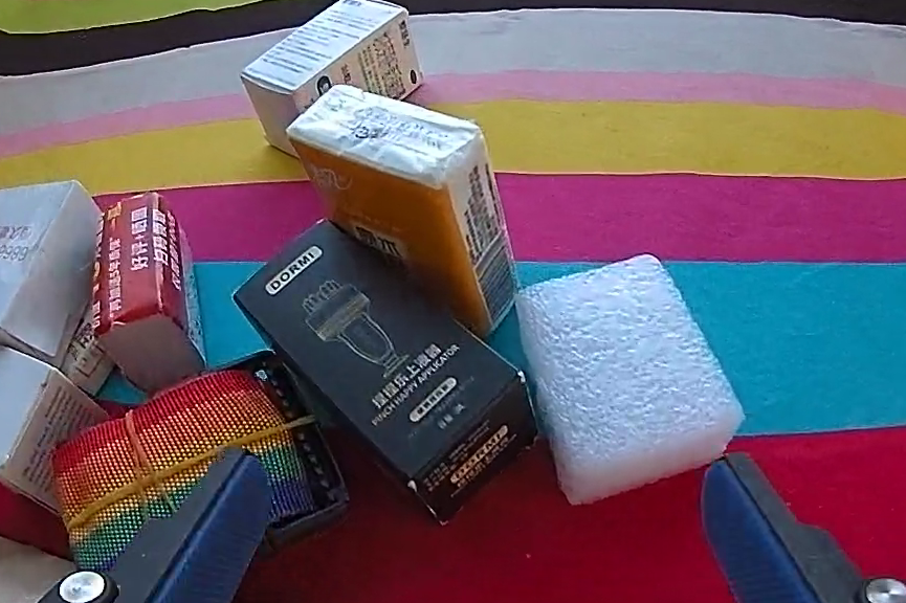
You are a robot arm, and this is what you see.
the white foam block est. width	4.9 cm
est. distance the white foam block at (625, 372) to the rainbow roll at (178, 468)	12.1 cm
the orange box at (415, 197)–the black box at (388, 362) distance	4.2 cm
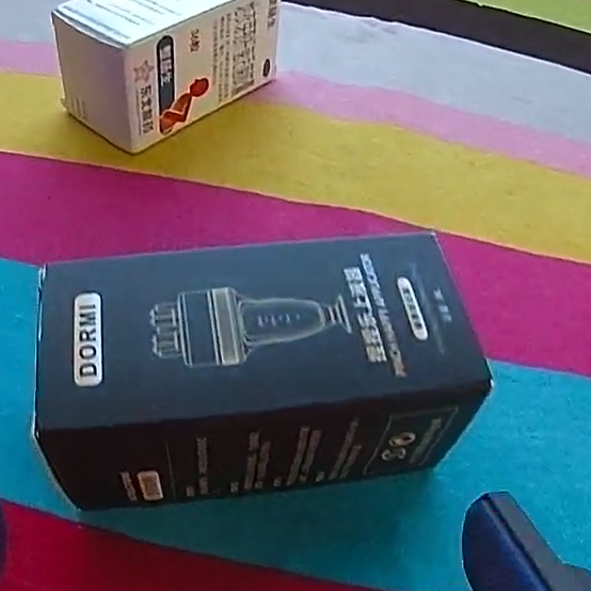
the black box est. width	5.0 cm
